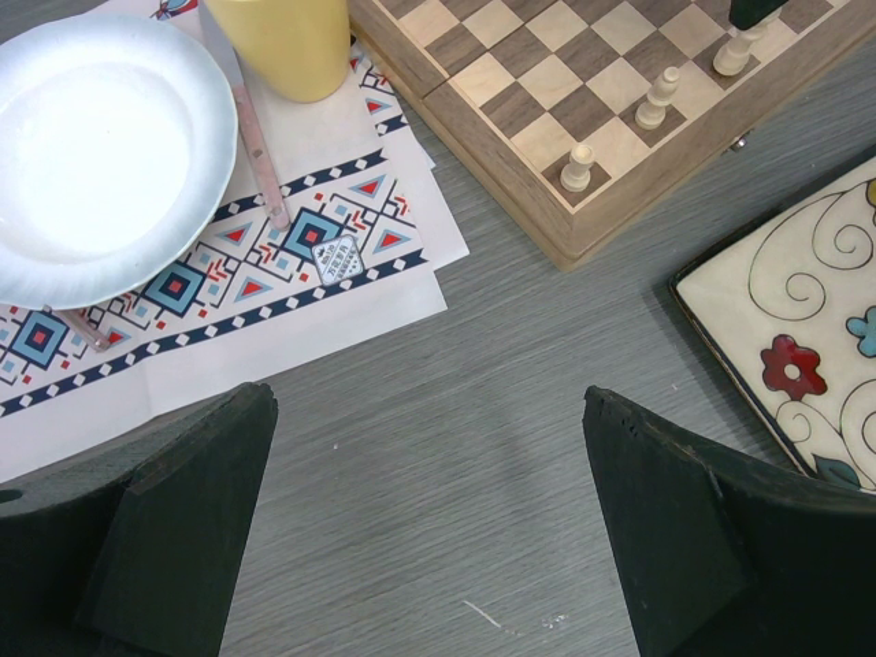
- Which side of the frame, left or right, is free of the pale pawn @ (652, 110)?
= left
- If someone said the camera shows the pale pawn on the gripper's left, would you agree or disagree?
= disagree
